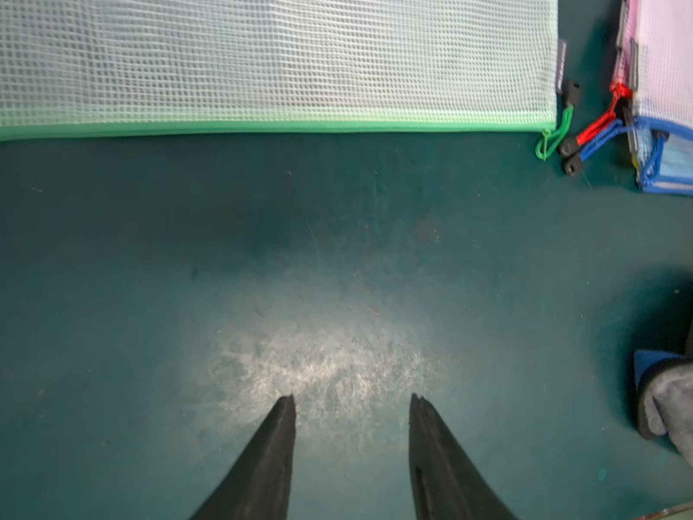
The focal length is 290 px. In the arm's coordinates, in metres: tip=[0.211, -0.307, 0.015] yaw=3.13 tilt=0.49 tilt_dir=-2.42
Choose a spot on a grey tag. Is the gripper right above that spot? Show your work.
Grey tag: at (560, 44)
Spot straight below the gripper: (305, 326)
Offset right in the picture ≈ 0.174 m
Offset up in the picture ≈ 0.166 m
Picture right, in the arm's axes = (cos(yaw), sin(yaw)) = (cos(3.13), sin(3.13)) = (-1.000, 0.012)
Picture up, in the arm's axes = (-sin(yaw), cos(yaw)) = (-0.012, -1.000)
Move = offset right · picture right + offset up · picture up = 0.174 · (-1.000, 0.012) + 0.166 · (-0.012, -1.000) = (-0.176, -0.164) m
Target = tip + move = (0.211, -0.307) + (-0.176, -0.164) = (0.035, -0.471) m
Length of the move = √((-0.176)² + (-0.164)²) = 0.241 m
Lined up (within 0.02 m)? 0.241 ≥ 0.02, so no
